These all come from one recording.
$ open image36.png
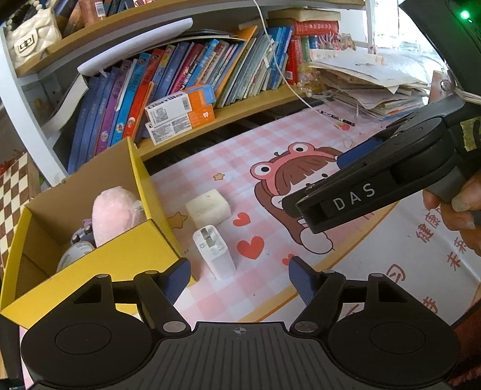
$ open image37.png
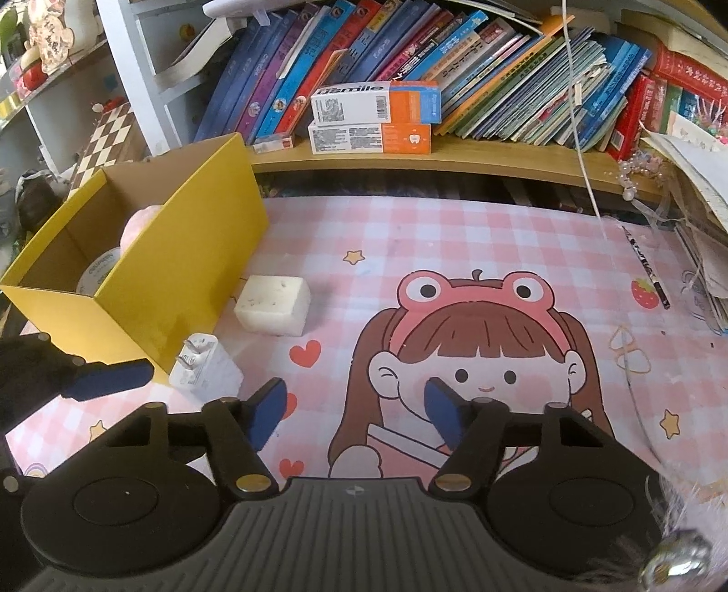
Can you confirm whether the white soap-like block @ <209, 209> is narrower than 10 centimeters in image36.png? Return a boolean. True
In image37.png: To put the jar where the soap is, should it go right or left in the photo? right
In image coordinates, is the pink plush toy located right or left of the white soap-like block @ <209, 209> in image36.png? left
